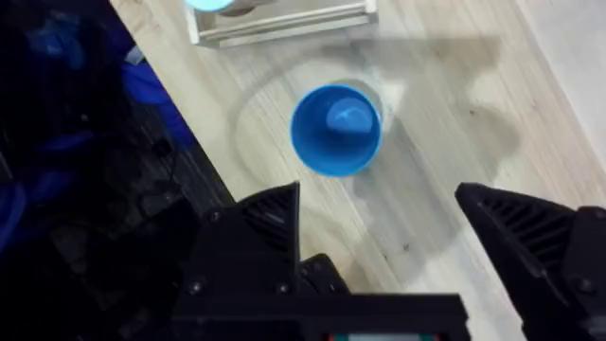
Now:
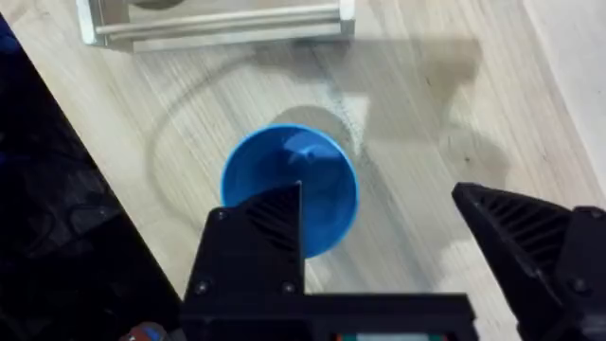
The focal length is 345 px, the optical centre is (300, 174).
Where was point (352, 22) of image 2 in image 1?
[375, 14]
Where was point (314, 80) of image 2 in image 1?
[351, 60]
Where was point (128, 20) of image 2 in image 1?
[215, 26]
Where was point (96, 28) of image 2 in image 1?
[199, 32]
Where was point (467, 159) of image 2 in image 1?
[472, 112]
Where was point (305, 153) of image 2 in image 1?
[345, 117]
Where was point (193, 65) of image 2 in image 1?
[262, 55]
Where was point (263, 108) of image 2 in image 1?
[313, 83]
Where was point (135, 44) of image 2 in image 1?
[221, 42]
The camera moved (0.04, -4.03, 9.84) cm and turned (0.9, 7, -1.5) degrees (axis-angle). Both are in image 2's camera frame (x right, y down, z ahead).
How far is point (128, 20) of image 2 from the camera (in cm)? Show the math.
In image 1: (215, 26)
Lens distortion: small
With the camera's turn undone = (215, 26) rotated by (-0.9, -7, 1.5) degrees = (173, 24)
Shift in x = 173 - 128 = 45 px
Pixels from centre = 173 - 300 = -127 px
Depth = (focal length × move right - pixels from centre × move ahead) / shift = (345 × 0.04 - (-127) × 9.84) / 45 = (13.8 - (-1249.68)) / 45 = 1263.48 / 45 = 28.1 cm
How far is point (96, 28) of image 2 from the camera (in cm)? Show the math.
In image 1: (199, 32)
Lens distortion: small
With the camera's turn undone = (199, 32) rotated by (-0.9, -7, 1.5) degrees = (156, 29)
Shift in x = 156 - 96 = 60 px
Pixels from centre = 156 - 300 = -144 px
Depth = (focal length × move right - pixels from centre × move ahead) / shift = (345 × 0.04 - (-144) × 9.84) / 60 = (13.8 - (-1416.96)) / 60 = 1430.76 / 60 = 23.8 cm
